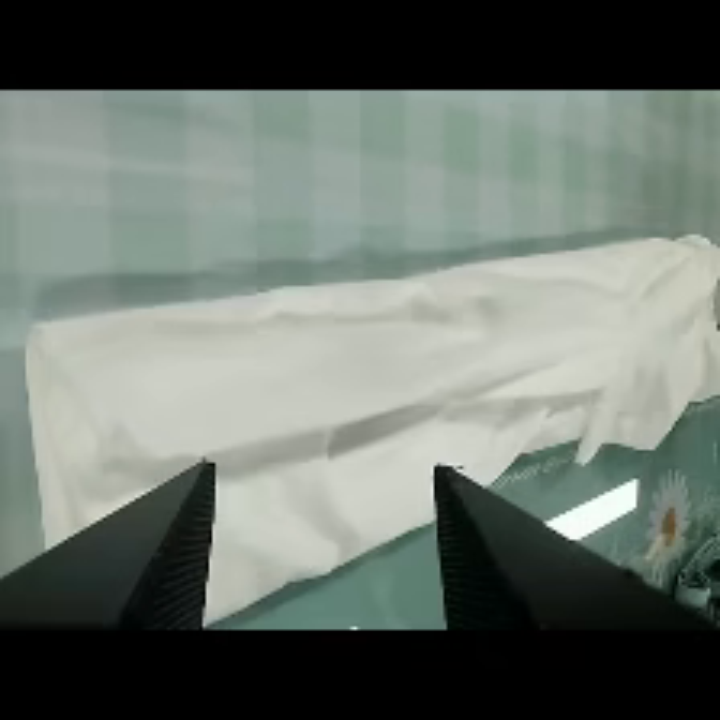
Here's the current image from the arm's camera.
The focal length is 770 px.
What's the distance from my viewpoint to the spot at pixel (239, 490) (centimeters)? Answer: 36.8 centimeters
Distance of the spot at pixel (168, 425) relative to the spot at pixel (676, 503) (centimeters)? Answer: 60.3 centimeters
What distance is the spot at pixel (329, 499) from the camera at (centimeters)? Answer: 41.2 centimeters
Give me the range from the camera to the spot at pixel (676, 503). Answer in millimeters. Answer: 766 millimeters
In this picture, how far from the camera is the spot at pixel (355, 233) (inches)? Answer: 16.4 inches
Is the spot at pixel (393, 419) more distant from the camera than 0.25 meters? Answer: yep
